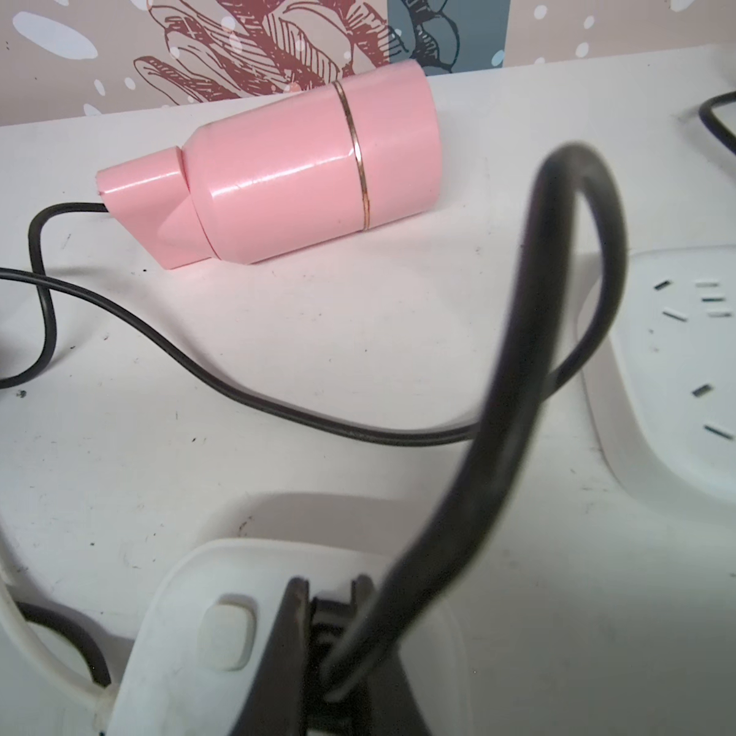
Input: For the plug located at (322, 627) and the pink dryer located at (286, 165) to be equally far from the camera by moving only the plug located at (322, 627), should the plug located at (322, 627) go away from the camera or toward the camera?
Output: away from the camera
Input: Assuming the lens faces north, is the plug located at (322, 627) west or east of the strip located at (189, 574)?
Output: east
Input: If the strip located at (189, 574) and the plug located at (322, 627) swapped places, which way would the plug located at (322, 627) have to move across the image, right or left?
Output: left
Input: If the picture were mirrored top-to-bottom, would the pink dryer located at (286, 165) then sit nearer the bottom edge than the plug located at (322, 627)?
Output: yes
